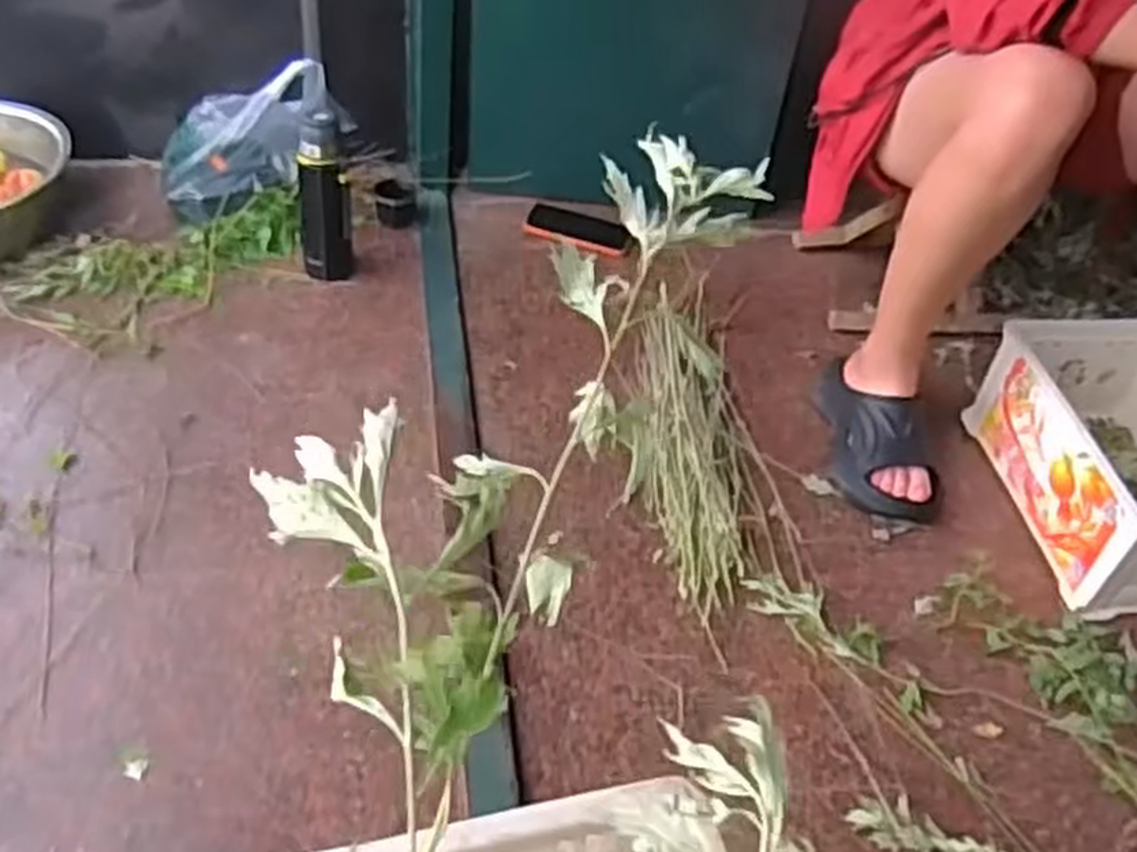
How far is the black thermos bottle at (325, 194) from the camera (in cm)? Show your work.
Edge pixels: (315, 110), (330, 282)
Actual span ≈ 23.8 cm
Span in pixels = √((330 - 315)² + (282 - 110)²) = 173 px
Focal length ≈ 1040 px
Depth = focal length × actual span / span in pixels = 1040 × 23.8 / 173 = 143.1 cm
